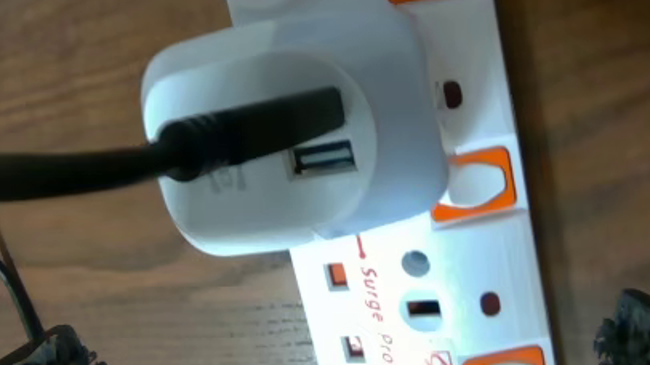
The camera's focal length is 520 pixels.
Q1. What's the spatial distance between the surface at (x=513, y=320) and the surface at (x=186, y=260)?
[a] 248 mm
[b] 117 mm
A1. [b] 117 mm

Q2. If I'm looking through this camera, how far away is the surface at (x=396, y=154)?
[a] 159 mm
[b] 100 mm
A2. [b] 100 mm

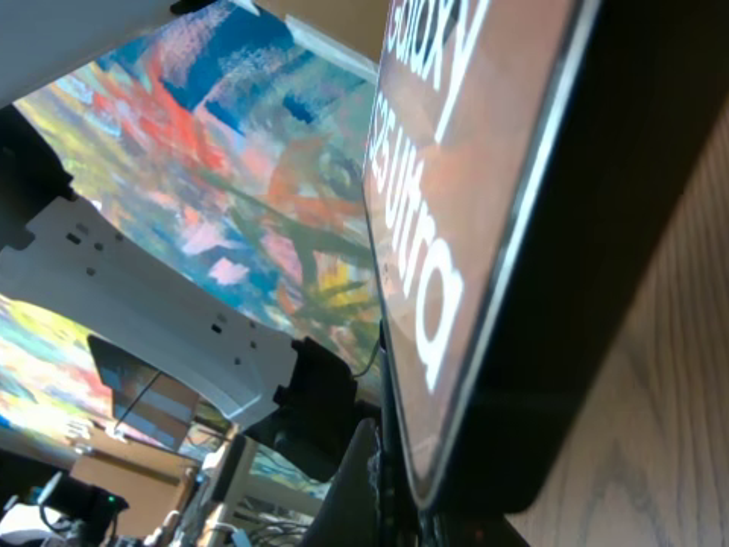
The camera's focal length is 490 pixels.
Q3. What's the spatial distance between the surface at (x=327, y=52) and the surface at (x=295, y=149)?
[a] 125 mm
[b] 232 mm
A3. [b] 232 mm

Q4. If I'm looking through this camera, how far away is the surface at (x=295, y=149)?
[a] 961 mm
[b] 675 mm
A4. [a] 961 mm

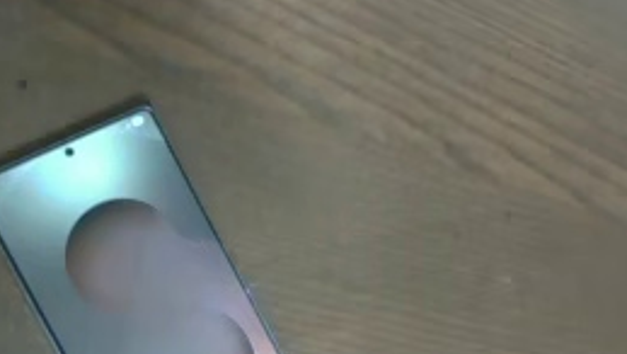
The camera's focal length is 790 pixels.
Q5. What's the spatial distance between the surface at (x=296, y=105) and the surface at (x=25, y=187)?
[a] 129 mm
[b] 65 mm
[c] 518 mm
[d] 259 mm
A5. [a] 129 mm

Q6. If I'm looking through this camera, how far away is the surface at (x=296, y=105)?
[a] 645 mm
[b] 376 mm
A6. [b] 376 mm

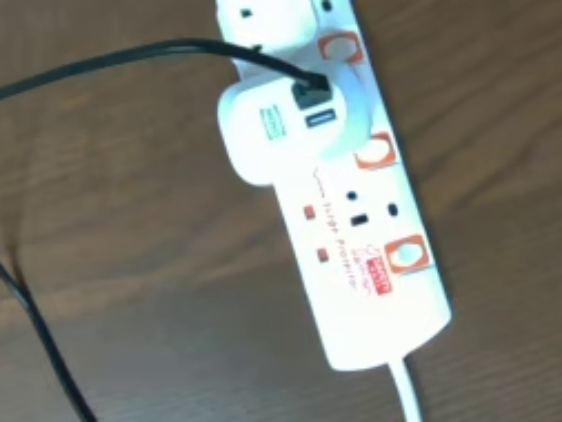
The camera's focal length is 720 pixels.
Q7. What's the spatial distance between the surface at (x=14, y=52) and the surface at (x=254, y=283)?
[a] 189 mm
[b] 683 mm
[c] 360 mm
[d] 100 mm
A7. [a] 189 mm

Q8. If I'm looking through this camera, how far away is the surface at (x=254, y=283)?
[a] 390 mm
[b] 277 mm
A8. [a] 390 mm

